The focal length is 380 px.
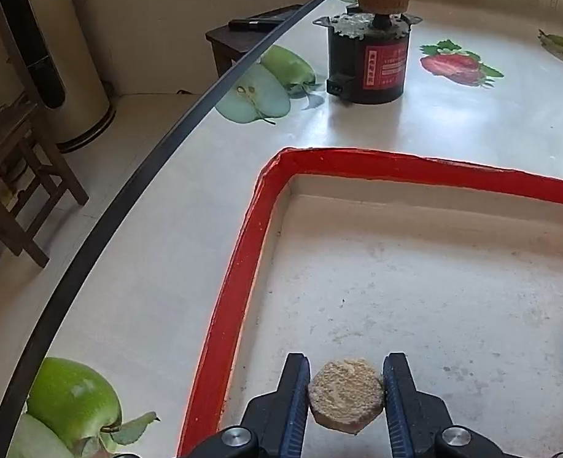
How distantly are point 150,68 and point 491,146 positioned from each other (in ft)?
6.001

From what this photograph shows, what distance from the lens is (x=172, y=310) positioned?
16.7cm

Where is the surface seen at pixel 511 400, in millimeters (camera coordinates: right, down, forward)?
(93, 70, 122)

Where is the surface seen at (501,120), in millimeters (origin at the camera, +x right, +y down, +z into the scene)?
(158, -84, 237)

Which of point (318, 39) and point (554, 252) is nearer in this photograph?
point (554, 252)

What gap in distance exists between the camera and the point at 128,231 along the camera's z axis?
17.9cm

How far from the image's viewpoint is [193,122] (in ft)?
0.766

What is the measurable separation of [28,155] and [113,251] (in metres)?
1.499

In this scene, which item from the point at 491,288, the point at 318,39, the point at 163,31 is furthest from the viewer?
the point at 163,31

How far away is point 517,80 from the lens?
0.893 feet

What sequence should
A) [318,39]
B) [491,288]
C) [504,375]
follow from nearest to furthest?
1. [504,375]
2. [491,288]
3. [318,39]

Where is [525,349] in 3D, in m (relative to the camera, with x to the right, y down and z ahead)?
(0.106, 0.052, 0.134)

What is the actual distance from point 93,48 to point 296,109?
1.909 meters

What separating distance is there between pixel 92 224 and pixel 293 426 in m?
1.439

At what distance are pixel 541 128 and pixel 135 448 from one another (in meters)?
0.322

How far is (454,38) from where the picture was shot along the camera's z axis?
1.077ft

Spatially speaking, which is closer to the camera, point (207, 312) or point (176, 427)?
point (176, 427)

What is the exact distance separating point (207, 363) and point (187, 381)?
0.034 meters

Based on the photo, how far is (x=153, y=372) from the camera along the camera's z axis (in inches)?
5.96

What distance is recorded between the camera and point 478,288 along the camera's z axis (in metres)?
0.156

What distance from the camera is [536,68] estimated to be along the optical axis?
0.946 feet

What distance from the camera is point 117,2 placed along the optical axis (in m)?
1.390

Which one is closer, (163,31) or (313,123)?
(313,123)
